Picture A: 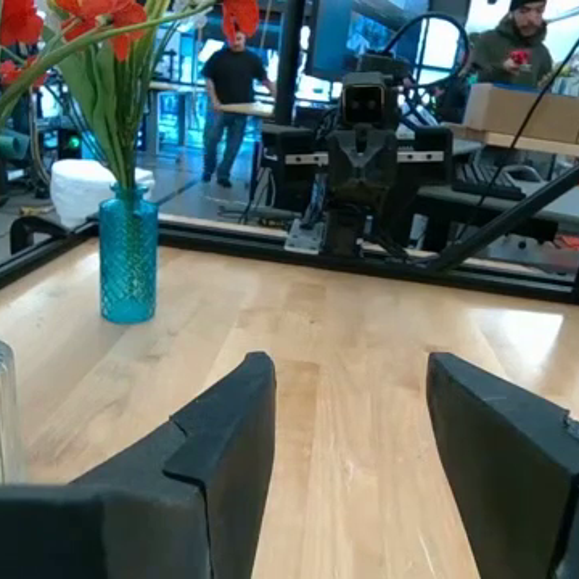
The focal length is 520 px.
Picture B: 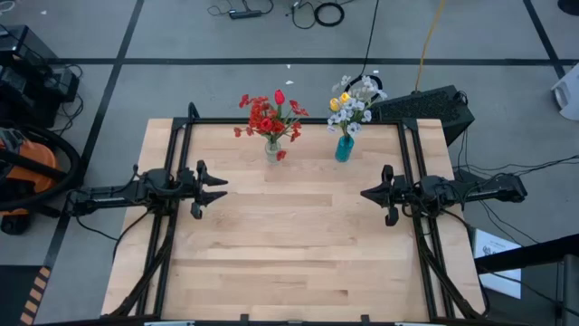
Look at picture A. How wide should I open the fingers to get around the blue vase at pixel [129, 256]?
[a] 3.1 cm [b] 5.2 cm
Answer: b
